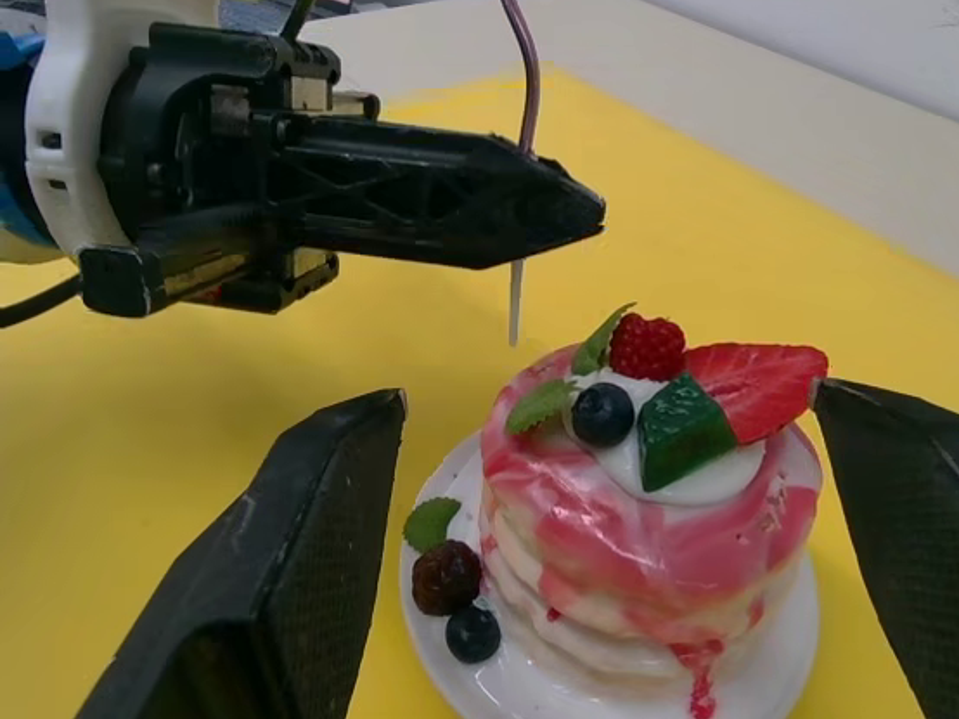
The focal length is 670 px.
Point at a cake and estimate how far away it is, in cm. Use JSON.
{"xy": [651, 484], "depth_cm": 14.5}
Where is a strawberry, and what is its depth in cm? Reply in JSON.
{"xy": [759, 382], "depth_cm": 15.4}
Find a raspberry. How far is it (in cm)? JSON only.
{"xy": [648, 347], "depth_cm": 16.1}
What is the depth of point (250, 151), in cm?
14.8
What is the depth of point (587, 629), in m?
0.161
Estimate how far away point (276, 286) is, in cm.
15.8
